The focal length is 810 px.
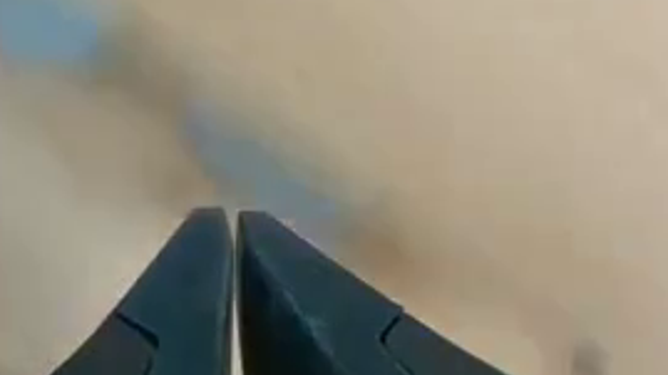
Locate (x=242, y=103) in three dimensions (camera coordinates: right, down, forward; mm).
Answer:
(-35, -32, 304)

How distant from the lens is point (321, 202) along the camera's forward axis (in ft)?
1.00

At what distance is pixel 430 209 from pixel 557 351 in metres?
0.06

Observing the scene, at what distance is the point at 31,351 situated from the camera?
0.988ft

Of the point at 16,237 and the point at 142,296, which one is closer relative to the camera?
the point at 142,296

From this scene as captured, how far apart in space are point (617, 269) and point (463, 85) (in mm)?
82

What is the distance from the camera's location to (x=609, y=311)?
30.9cm

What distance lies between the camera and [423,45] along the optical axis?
30.7 centimetres

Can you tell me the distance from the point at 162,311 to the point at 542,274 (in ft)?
0.82

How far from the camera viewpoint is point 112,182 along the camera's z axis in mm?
302

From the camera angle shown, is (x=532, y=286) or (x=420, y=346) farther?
(x=532, y=286)

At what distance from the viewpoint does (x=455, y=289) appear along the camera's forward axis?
0.31m

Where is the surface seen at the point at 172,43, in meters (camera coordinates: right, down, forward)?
(-0.062, -0.055, 0.303)

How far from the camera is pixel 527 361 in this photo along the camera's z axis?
308mm

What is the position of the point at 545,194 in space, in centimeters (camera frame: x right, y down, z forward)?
(7.3, 0.2, 30.9)

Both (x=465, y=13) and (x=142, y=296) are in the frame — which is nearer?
(x=142, y=296)

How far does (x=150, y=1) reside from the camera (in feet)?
0.99

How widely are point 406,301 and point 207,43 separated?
119 mm

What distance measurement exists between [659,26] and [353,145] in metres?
0.12

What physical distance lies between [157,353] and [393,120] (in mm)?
246

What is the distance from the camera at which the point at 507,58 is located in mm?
308
